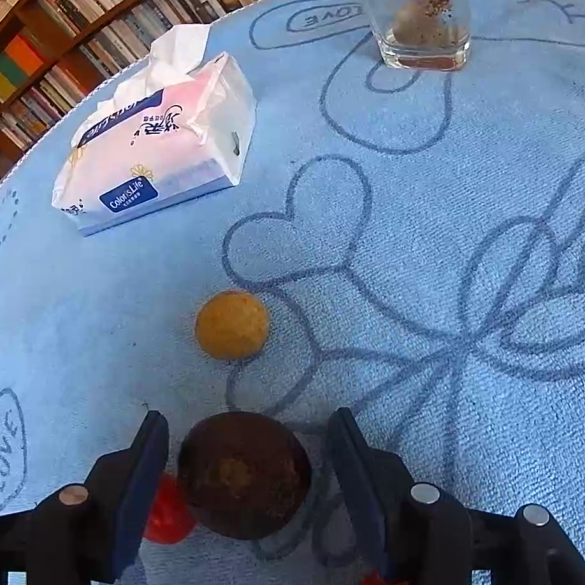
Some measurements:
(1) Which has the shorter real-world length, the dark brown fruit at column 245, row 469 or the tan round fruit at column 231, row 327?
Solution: the tan round fruit
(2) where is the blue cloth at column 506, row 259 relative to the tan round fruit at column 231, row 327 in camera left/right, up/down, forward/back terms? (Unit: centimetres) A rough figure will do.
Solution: 10 cm right, then 2 cm up, then 2 cm back
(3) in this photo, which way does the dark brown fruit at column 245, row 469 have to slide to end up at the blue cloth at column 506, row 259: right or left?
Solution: right
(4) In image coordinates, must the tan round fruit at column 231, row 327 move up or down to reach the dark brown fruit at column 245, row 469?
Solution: down
